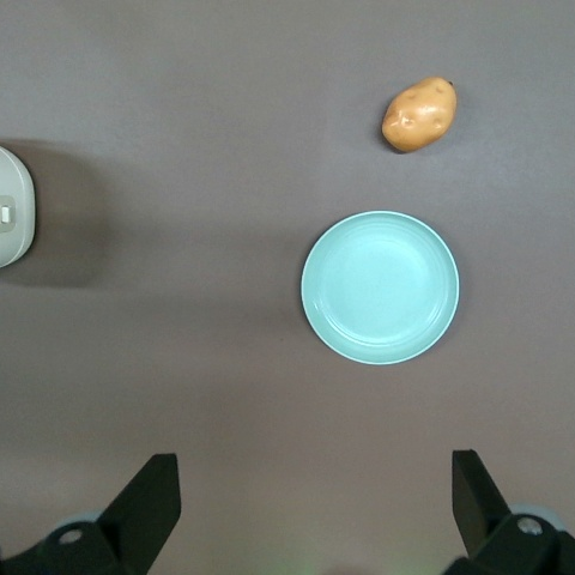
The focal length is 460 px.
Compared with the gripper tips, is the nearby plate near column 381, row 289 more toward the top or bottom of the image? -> top
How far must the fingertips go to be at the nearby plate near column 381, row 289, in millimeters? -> roughly 444 millimeters
